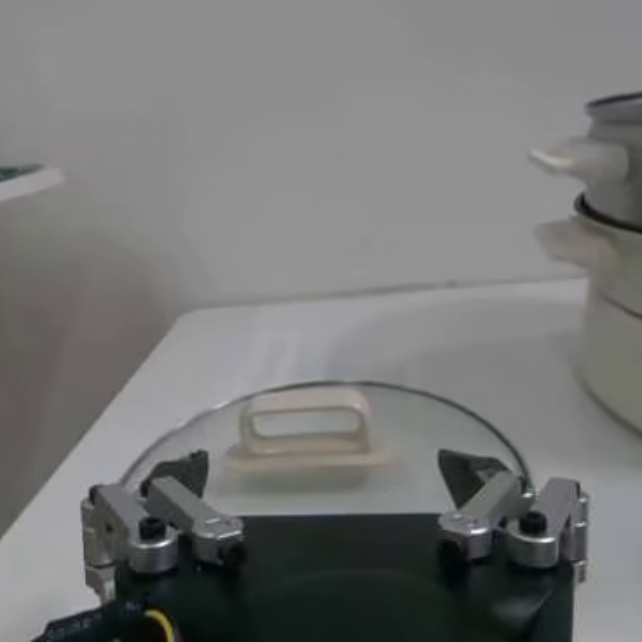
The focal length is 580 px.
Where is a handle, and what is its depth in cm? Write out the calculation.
Location: (311, 400)
Endpoints: (304, 390), (306, 454)
Apparent size = √((306 − 304)² + (454 − 390)²) = 64 px
True size ≈ 4.3 cm
Distance from the camera = focal length × true size / apparent size = 580 × 4.3 / 64 = 39.0 cm
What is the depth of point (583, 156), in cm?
37.1
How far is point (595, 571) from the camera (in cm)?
30.2
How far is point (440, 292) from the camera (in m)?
0.724
